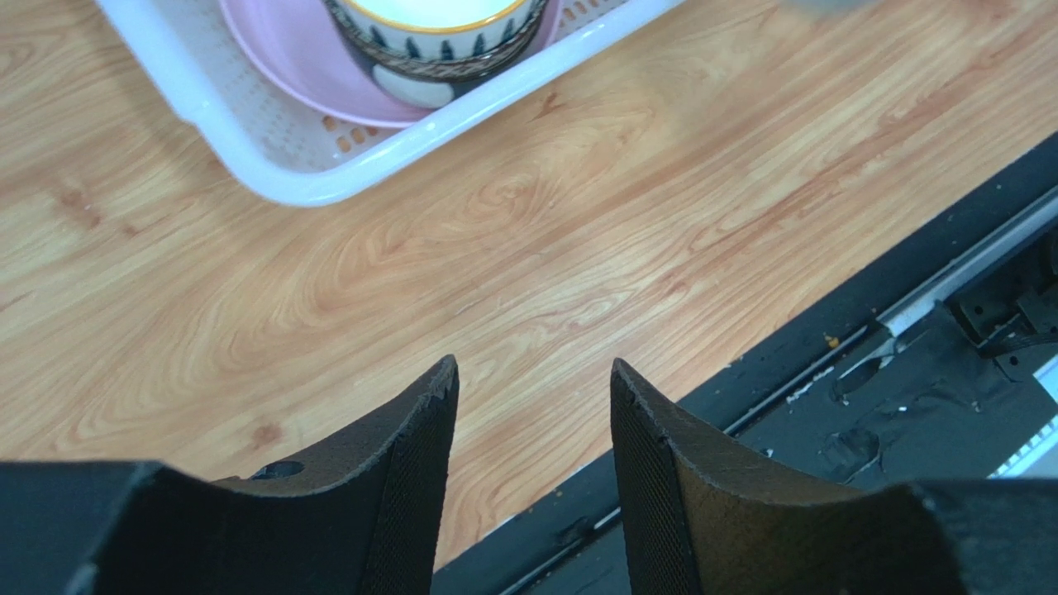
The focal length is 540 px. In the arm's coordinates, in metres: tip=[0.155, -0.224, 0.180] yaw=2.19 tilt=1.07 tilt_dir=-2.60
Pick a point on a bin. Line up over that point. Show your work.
Bin: at (235, 149)
Where the gripper would land: (498, 388)
Gap right in the picture ≈ -0.116 m
Gap up in the picture ≈ 0.091 m
Picture right, in the arm's axes = (cos(yaw), sin(yaw)) = (cos(2.19), sin(2.19)) = (-0.580, 0.814)
Picture up, in the arm's axes = (-sin(yaw), cos(yaw)) = (-0.814, -0.580)
Move = gap right × picture right + gap up × picture up = -0.116 × (-0.580, 0.814) + 0.091 × (-0.814, -0.580) = (-0.007, -0.147) m
New position = tip + move = (0.155, -0.224) + (-0.007, -0.147) = (0.148, -0.371) m
Length of the move = √((-0.007)² + (-0.147)²) = 0.147 m
Lined up before the move (within 0.02 m)? 0.147 ≥ 0.02, so no
